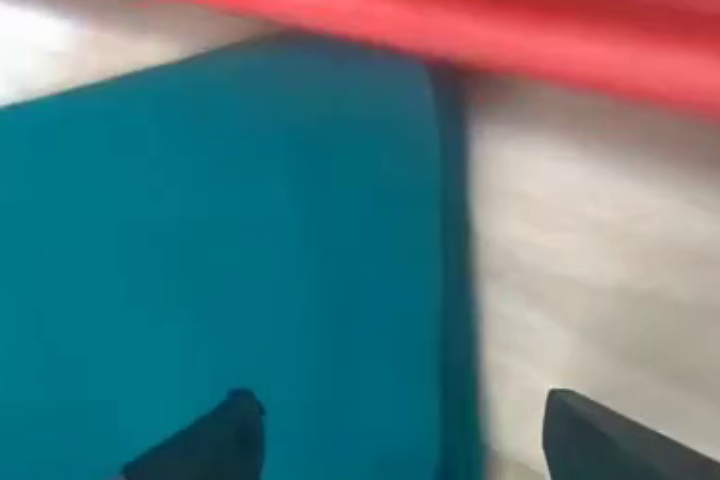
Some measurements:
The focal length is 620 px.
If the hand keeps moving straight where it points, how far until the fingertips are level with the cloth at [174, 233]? 5.7 cm.
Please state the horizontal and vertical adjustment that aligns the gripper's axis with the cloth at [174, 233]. Left by 5.8 cm / up by 2.0 cm.
